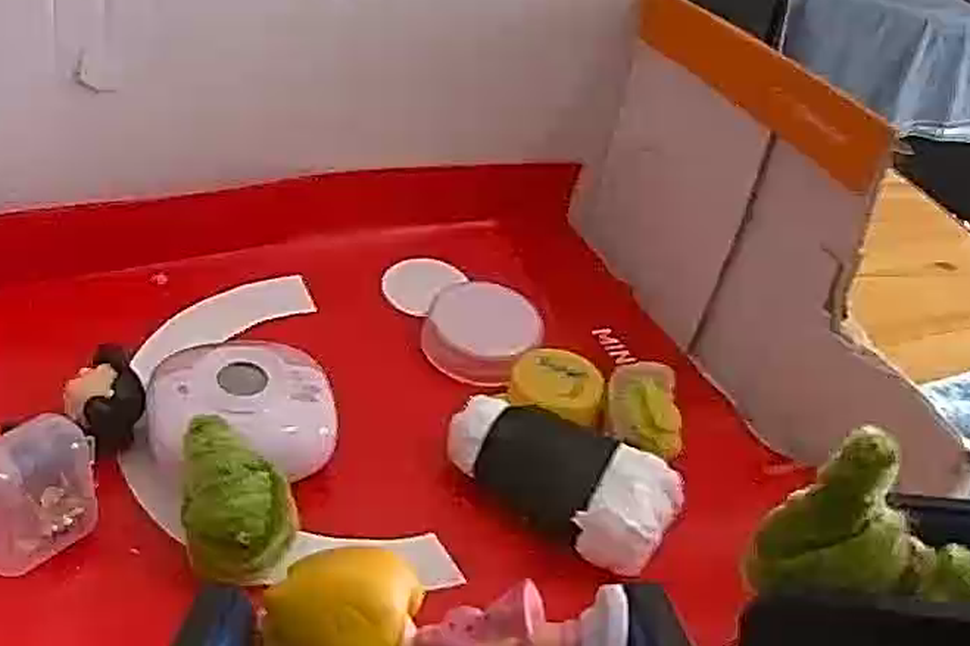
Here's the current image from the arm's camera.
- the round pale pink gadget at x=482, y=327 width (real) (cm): 3
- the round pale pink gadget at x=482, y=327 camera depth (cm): 29
